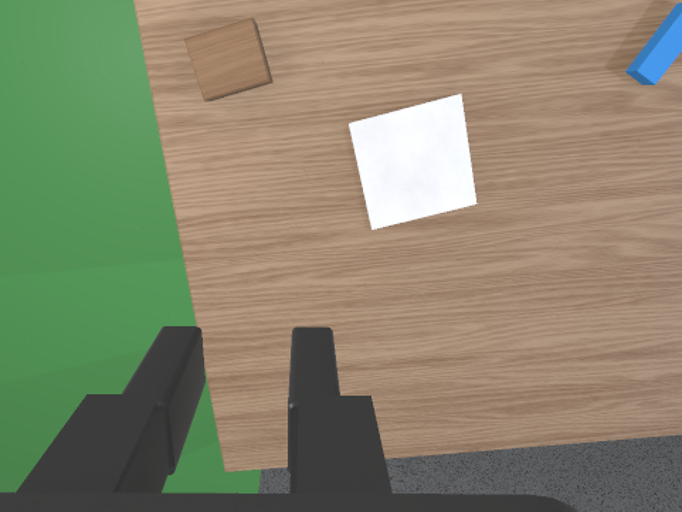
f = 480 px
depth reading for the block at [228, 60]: 13.5 inches
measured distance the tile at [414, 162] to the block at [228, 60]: 6.5 inches
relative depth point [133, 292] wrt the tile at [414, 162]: 34.6 inches
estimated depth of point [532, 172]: 16.4 inches
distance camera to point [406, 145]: 15.7 inches
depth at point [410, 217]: 16.4 inches
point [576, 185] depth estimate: 16.6 inches
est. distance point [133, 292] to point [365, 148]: 42.5 inches
